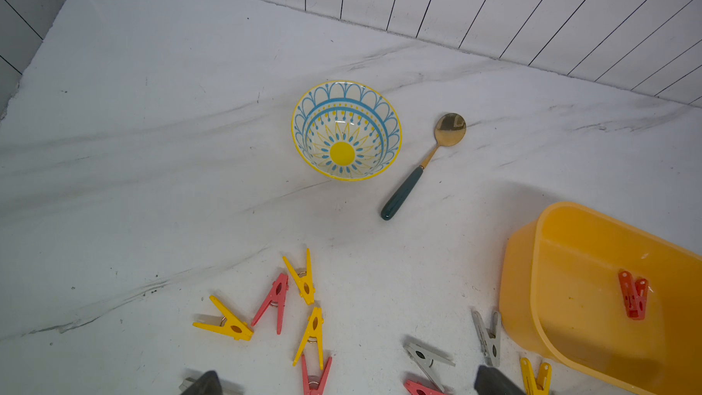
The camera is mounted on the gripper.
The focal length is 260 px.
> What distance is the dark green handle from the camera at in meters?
0.313
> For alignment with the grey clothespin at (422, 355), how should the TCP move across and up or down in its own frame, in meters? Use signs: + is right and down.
[0.086, 0.146]
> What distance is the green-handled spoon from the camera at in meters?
0.349
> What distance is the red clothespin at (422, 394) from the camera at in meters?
0.265
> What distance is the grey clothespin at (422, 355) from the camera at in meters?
0.275
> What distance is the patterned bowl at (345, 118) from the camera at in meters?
0.324
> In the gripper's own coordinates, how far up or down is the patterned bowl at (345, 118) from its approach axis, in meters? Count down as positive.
-0.059
